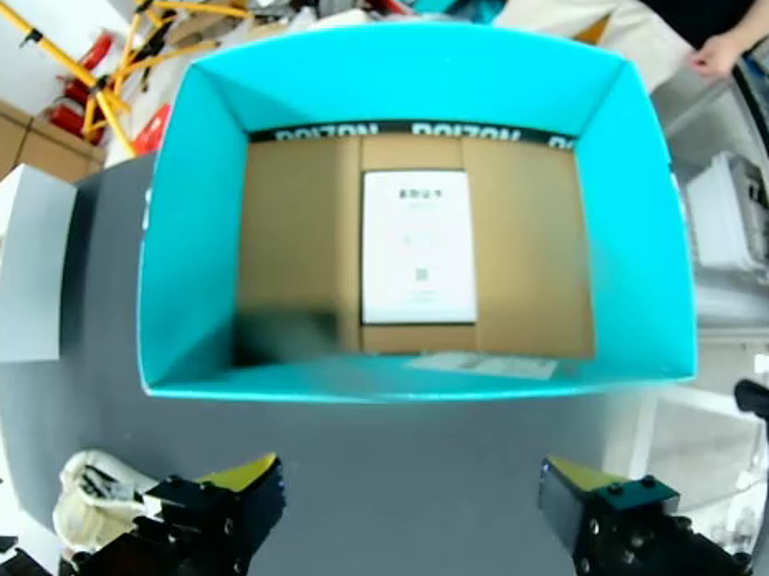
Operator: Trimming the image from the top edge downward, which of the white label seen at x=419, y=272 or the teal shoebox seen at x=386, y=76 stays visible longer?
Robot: the white label
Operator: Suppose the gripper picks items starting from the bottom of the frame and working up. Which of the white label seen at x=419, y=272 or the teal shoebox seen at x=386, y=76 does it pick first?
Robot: the white label
